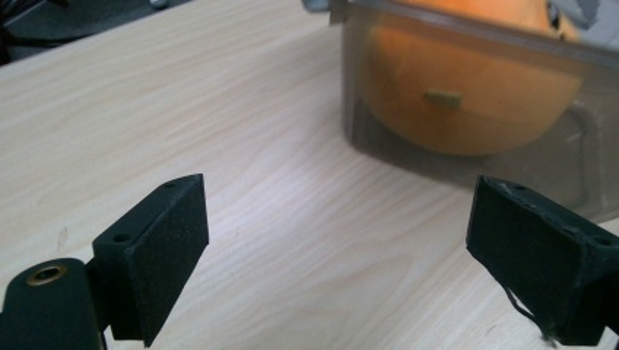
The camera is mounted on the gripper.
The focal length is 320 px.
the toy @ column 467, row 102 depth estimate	17.1 cm
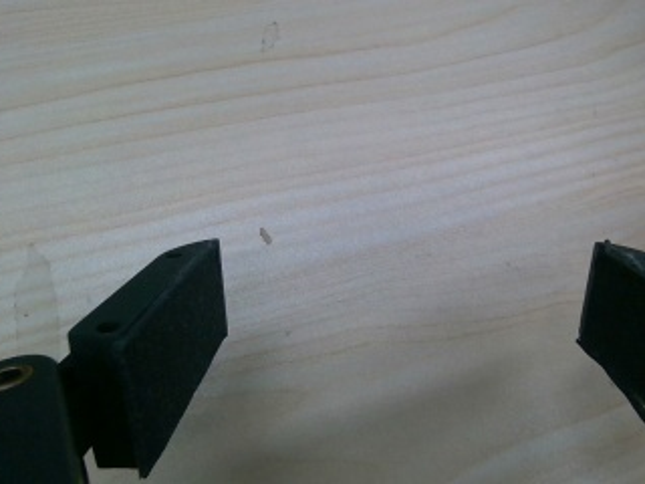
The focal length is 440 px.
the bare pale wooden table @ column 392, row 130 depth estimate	14.5 cm
